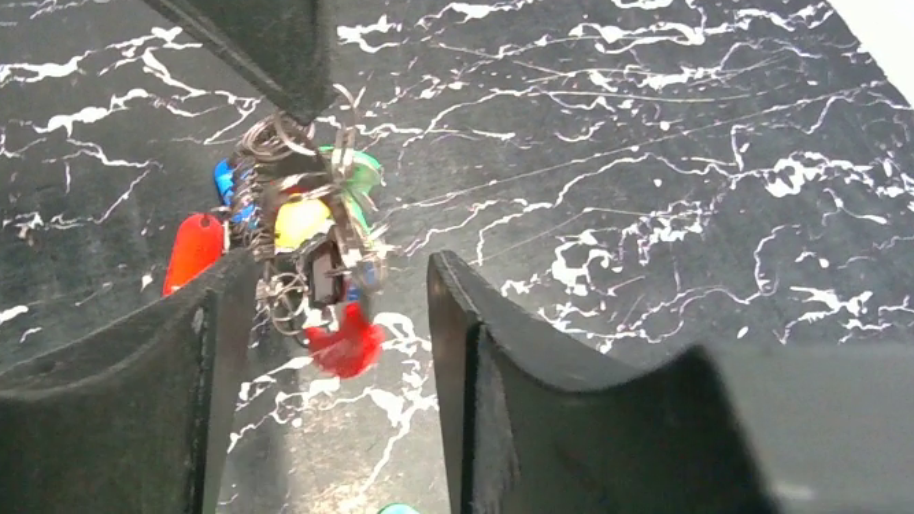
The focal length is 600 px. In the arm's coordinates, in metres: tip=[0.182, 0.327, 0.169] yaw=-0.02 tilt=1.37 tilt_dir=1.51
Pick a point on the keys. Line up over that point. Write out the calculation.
Keys: at (309, 233)
Going straight down, the gripper lands at: (331, 275)
Offset right in the picture ≈ -0.006 m
Offset up in the picture ≈ 0.011 m
Picture right, in the arm's axes = (cos(yaw), sin(yaw)) = (cos(-0.02), sin(-0.02)) = (1.000, -0.020)
Picture up, in the arm's axes = (-sin(yaw), cos(yaw)) = (0.020, 1.000)
Move = offset right · picture right + offset up · picture up = -0.006 · (1.000, -0.020) + 0.011 · (0.020, 1.000) = (-0.006, 0.011) m
Goal = tip + move = (0.182, 0.327) + (-0.006, 0.011) = (0.176, 0.338) m
Distance to move = √((-0.006)² + 0.011²) = 0.013 m
Lined up already (within 0.02 m)? 0.013 < 0.02, so yes
